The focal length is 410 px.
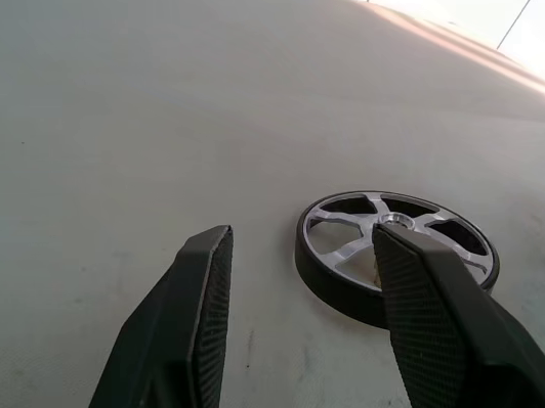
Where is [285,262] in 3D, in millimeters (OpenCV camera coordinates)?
(6, 28, 191)

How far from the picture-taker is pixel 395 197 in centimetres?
22.4

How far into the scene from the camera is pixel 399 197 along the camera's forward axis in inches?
8.85

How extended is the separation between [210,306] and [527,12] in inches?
45.28

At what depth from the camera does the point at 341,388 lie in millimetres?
153

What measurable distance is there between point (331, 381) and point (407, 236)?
0.09 m

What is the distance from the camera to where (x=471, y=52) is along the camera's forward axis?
0.84 meters

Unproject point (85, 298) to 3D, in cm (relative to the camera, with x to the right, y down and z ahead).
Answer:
(-7.0, 3.5, 14.9)

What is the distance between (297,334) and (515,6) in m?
1.06

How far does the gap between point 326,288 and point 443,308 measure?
4.14 inches

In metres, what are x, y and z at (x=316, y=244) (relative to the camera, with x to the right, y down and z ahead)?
(0.021, 0.019, 0.192)

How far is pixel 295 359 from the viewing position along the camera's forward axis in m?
0.16

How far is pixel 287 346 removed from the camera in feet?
0.53

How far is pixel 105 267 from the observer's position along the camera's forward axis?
16.5cm

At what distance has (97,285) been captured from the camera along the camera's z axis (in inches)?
6.13

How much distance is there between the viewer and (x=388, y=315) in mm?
93
